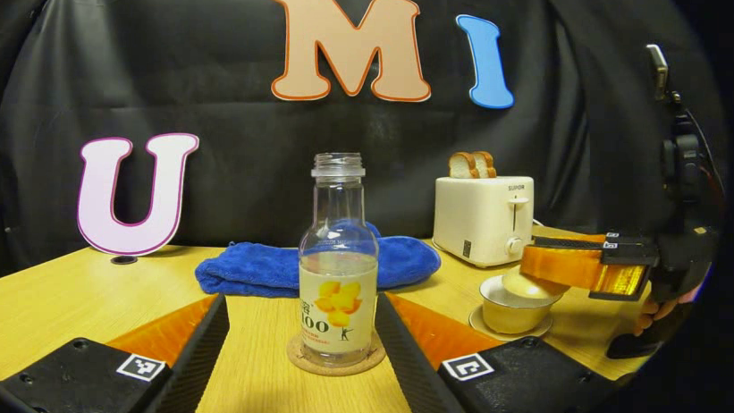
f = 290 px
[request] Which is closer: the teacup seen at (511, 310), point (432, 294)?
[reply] the teacup seen at (511, 310)
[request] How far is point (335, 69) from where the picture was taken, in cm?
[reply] 51.8cm
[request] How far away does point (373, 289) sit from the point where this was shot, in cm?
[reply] 19.8cm
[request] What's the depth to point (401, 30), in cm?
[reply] 54.4cm
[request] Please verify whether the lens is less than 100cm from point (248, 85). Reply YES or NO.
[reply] YES
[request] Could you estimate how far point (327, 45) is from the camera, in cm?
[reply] 49.9cm
